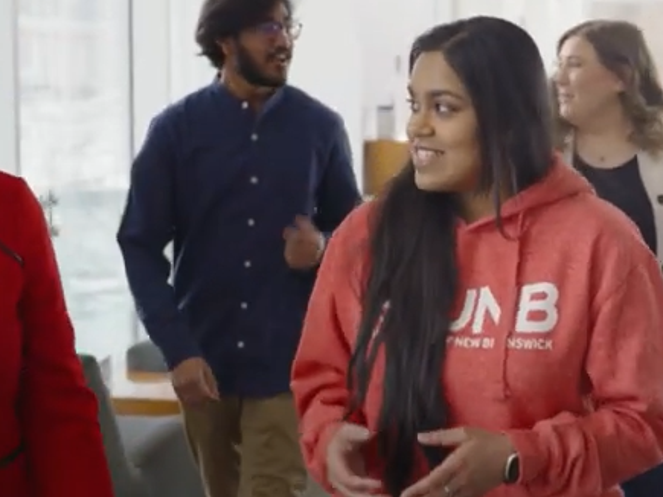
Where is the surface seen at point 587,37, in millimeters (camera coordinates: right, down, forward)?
(609, -502, 4228)

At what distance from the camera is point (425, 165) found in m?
2.48

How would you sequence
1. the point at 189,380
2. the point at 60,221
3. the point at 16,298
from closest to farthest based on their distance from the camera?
1. the point at 16,298
2. the point at 189,380
3. the point at 60,221

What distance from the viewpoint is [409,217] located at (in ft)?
8.14

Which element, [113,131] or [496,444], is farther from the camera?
[113,131]

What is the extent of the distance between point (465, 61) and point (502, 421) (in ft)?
1.61

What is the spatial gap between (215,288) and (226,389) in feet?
0.80

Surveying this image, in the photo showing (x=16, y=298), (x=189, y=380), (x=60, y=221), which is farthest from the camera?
(x=60, y=221)

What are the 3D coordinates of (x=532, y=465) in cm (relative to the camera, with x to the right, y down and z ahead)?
(26, 28, 227)

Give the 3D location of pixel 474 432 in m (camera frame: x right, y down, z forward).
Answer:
(0.18, 0.24, 2.26)

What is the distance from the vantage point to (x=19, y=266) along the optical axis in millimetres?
2214

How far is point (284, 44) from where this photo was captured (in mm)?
4265

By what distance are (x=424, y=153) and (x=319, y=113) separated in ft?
6.21

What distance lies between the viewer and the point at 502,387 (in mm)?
2348

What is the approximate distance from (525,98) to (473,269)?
0.25 meters

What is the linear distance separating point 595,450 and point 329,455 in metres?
0.35

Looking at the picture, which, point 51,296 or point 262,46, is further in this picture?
point 262,46

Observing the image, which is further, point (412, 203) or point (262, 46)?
point (262, 46)

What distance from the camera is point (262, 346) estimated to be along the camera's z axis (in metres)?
4.20

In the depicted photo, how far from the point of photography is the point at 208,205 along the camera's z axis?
422 cm

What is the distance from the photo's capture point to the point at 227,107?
425 cm

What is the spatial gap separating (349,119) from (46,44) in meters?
4.36

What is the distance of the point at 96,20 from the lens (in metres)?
8.14
